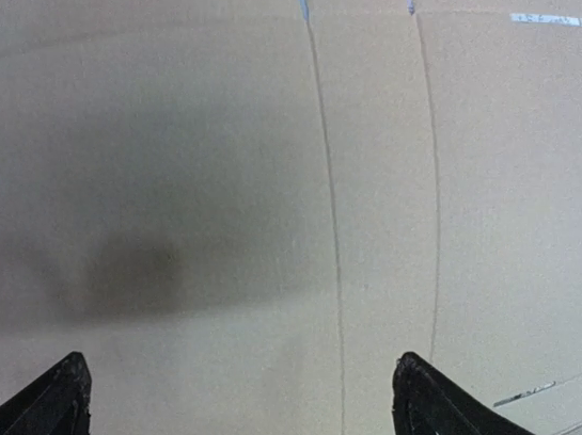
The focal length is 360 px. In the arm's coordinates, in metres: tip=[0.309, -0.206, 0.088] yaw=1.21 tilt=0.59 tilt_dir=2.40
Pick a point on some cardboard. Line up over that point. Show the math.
Cardboard: pixel (219, 194)
Where the gripper would land: (200, 314)
Gap right in the picture ≈ 0.009 m
Gap up in the picture ≈ 0.061 m
Picture right, in the arm's axes = (cos(yaw), sin(yaw)) = (cos(1.21), sin(1.21)) = (0.353, 0.936)
Picture up, in the arm's axes = (-sin(yaw), cos(yaw)) = (-0.936, 0.353)
Move = gap right × picture right + gap up × picture up = 0.009 × (0.353, 0.936) + 0.061 × (-0.936, 0.353) = (-0.054, 0.030) m
Target = tip + move = (0.309, -0.206) + (-0.054, 0.030) = (0.255, -0.176) m
Length of the move = √((-0.054)² + 0.030²) = 0.062 m
Lined up already (within 0.02 m)? 0.062 ≥ 0.02, so no
